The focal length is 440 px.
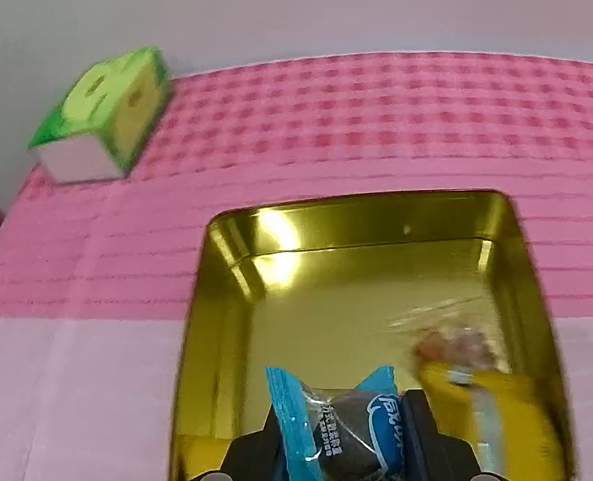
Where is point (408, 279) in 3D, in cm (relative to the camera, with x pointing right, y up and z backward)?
(6.6, -2.3, -25.6)

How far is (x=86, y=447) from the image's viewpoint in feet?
0.769

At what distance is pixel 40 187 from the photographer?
41.1 centimetres

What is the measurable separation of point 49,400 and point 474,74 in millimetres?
448

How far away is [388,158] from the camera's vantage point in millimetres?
326

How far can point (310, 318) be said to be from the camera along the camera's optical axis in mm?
254

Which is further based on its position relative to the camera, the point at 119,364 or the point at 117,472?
the point at 119,364

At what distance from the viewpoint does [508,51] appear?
0.390 meters

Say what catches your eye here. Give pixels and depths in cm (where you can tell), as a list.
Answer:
- open gold tin (217, 304): 25.0 cm
- clear-wrapped snack (455, 346)
- blue-wrapped dark cookie (348, 437): 9.8 cm
- green tissue box (104, 115): 34.7 cm
- yellow packet (516, 411): 15.6 cm

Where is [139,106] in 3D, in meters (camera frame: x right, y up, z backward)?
(-0.151, 0.130, -0.392)

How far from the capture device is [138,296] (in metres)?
0.295

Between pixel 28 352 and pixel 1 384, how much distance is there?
0.036 m

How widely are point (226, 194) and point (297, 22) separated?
0.205 meters

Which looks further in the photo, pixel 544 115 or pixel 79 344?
pixel 544 115

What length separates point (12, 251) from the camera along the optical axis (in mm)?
363

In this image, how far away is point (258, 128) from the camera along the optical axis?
0.380m

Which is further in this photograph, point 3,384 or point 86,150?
point 86,150

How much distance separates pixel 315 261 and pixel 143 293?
4.88 inches
